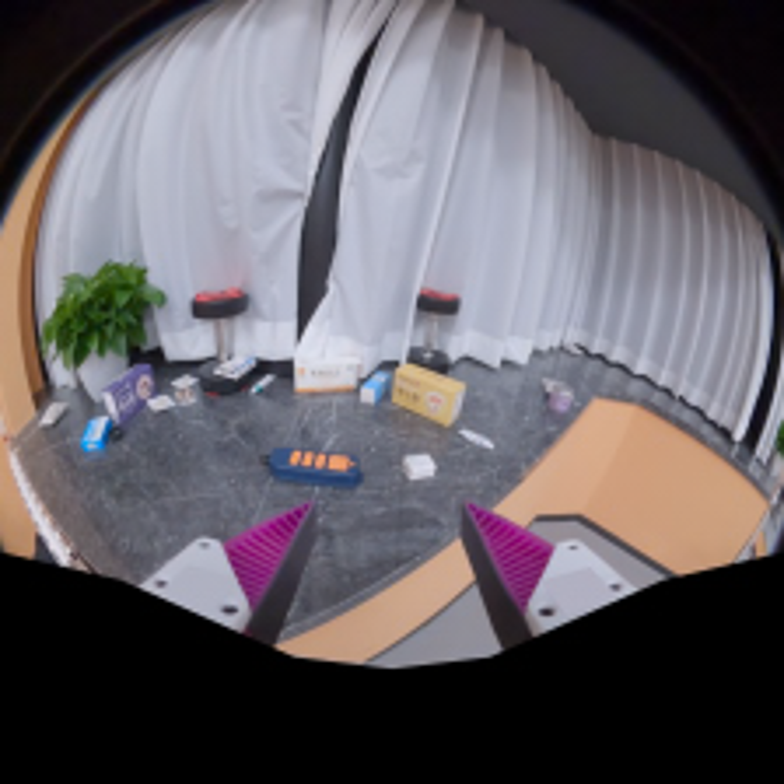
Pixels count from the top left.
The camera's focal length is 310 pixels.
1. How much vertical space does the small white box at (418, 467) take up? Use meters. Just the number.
0.021
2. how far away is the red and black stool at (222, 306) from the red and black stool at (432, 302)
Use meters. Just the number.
0.602
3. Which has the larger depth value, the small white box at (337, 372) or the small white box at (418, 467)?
small white box at (337, 372)
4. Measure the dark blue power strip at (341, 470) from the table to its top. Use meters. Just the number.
0.034
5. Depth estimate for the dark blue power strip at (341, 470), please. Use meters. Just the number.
0.530
